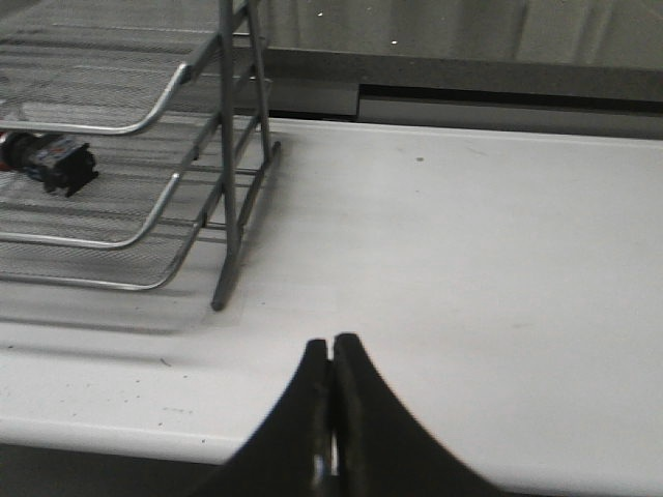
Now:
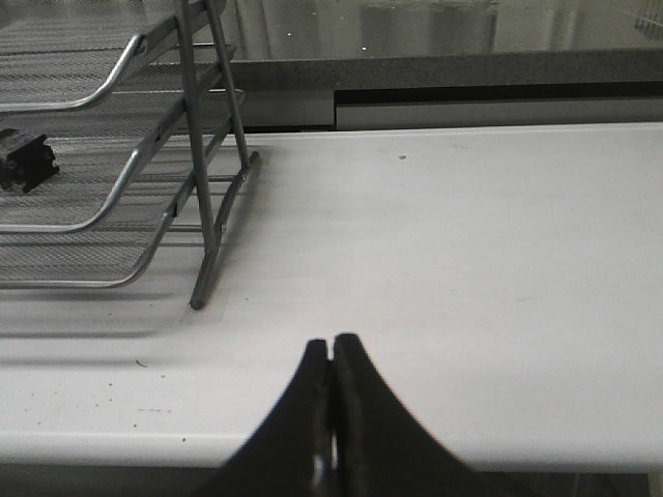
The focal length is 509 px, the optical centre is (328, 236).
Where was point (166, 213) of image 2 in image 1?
[196, 224]
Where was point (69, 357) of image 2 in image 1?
[101, 349]
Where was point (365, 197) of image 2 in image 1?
[381, 202]
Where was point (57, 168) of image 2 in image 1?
[97, 173]
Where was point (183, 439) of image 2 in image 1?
[203, 440]
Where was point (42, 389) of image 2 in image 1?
[77, 380]
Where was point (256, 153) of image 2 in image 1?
[278, 144]
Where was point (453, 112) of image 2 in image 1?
[475, 114]
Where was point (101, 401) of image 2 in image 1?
[129, 396]
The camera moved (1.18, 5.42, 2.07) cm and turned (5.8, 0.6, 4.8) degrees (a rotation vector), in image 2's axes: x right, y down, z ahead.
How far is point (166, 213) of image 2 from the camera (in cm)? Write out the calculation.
Same point in image 1: (196, 224)
Lens distortion: small
With the camera's turn undone = (196, 224) rotated by (-5.8, -0.6, -4.8) degrees = (191, 287)
Parallax in y = 287 − 213 = 74 px
Pixels from centre = 287 − 236 = 51 px
Depth = (focal length × move down − pixels from centre × move ahead) / parallax = (509 × 5.42 − 51 × 2.07) / 74 = (2758.78 − 105.57) / 74 = 2653.21 / 74 = 35.9 cm
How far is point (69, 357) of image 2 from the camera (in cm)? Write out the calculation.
Same point in image 1: (101, 349)
Lens distortion: small
With the camera's turn undone = (101, 349) rotated by (-5.8, -0.6, -4.8) degrees = (100, 425)
Parallax in y = 425 − 357 = 68 px
Pixels from centre = 425 − 236 = 189 px
Depth = (focal length × move down − pixels from centre × move ahead) / parallax = (509 × 5.42 − 189 × 2.07) / 68 = (2758.78 − 391.23) / 68 = 2367.55 / 68 = 34.8 cm
